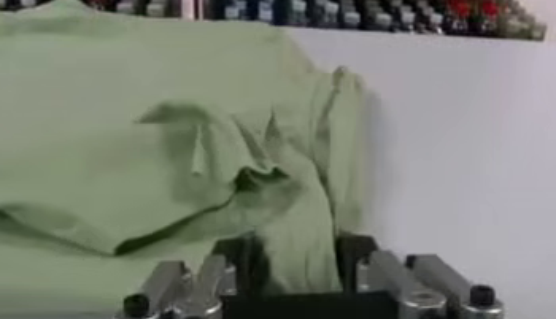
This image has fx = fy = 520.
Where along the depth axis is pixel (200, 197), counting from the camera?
Roughly 25.3 centimetres.

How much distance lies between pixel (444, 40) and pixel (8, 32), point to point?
My estimate is 37.5 centimetres.

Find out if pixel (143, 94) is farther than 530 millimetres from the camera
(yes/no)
No.

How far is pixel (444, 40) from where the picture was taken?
Its depth is about 48.7 centimetres.

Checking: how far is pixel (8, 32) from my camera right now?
Approximately 42.0 centimetres.

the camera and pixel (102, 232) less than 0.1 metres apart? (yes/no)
No.

